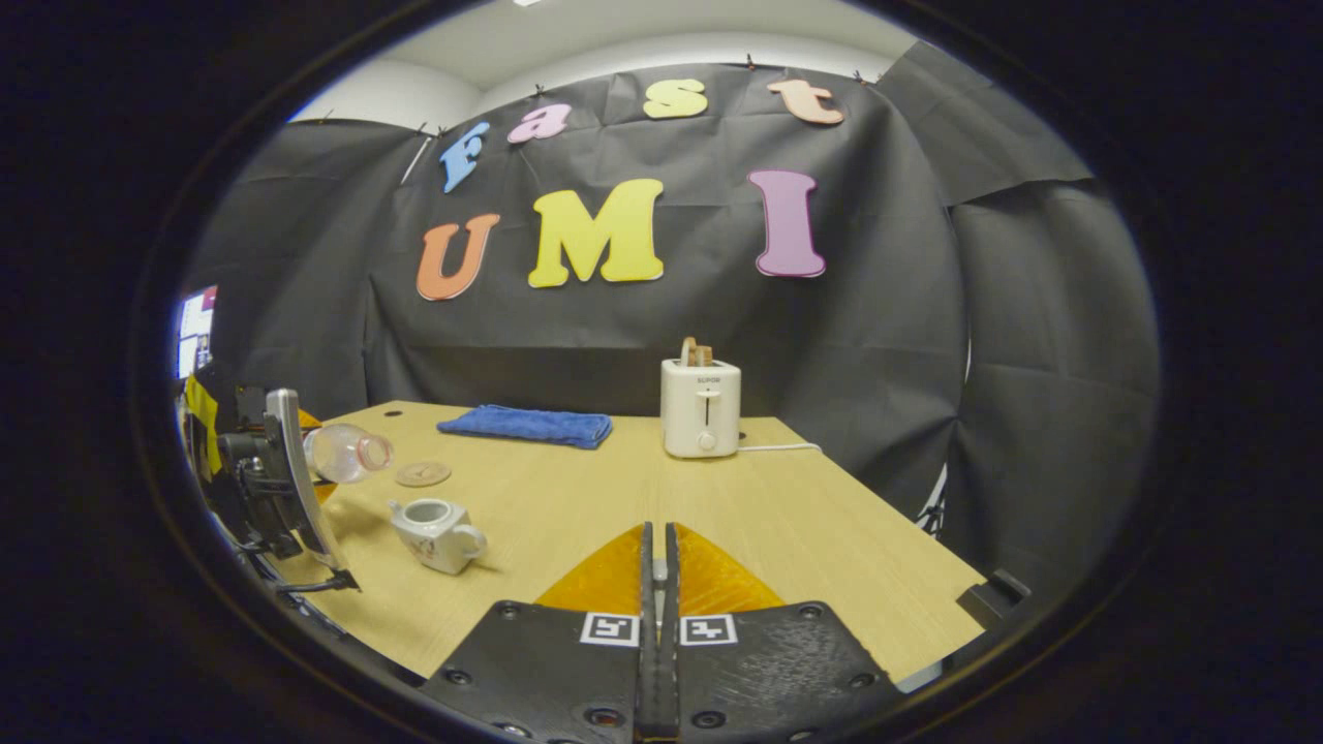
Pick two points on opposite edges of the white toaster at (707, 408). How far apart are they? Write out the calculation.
Real size ≈ 13.4 cm
Edges: (660, 407), (739, 409)
Size in the image = √((739 − 660)² + (409 − 407)²) = 79 px
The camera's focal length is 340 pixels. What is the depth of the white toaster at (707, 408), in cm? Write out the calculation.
Distance = focal length × real size / size in the image = 340 × 13.4 / 79 = 57.7 cm
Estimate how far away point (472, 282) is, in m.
0.890
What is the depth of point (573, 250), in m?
0.805
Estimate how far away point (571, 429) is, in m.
0.663
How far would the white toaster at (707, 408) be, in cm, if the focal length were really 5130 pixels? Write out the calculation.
Distance = focal length × real size / size in the image = 5130 × 13.4 / 79 = 870.2 cm
